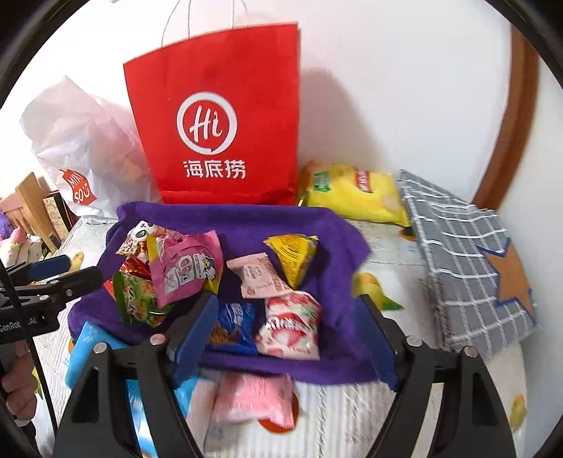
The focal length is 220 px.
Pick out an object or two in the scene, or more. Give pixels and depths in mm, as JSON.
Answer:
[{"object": "panda pack", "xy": [141, 234], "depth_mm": 230}, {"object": "purple cloth", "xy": [243, 218], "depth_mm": 305}, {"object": "pink pack", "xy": [183, 271], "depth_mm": 195}]

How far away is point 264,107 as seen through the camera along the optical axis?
0.671 ft

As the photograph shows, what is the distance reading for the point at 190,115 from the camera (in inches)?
8.46

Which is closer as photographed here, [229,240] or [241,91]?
[241,91]

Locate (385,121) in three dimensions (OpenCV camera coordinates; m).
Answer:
(0.177, -0.211, 0.316)

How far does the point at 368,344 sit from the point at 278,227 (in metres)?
0.234

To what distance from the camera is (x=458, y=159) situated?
336 millimetres

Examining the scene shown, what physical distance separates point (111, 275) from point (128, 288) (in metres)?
0.086

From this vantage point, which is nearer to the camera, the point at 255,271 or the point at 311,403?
the point at 311,403

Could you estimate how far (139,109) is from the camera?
0.659ft

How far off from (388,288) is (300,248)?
13.2cm

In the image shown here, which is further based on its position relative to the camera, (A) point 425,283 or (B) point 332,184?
(B) point 332,184

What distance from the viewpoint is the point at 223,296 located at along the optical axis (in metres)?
0.232

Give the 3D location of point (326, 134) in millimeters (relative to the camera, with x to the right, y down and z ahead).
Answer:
(70, -187, 348)

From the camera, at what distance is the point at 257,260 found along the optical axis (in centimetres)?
25.6

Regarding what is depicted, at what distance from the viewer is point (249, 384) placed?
15.7cm

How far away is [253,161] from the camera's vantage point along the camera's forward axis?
257mm

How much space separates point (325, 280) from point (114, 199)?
35.9 cm
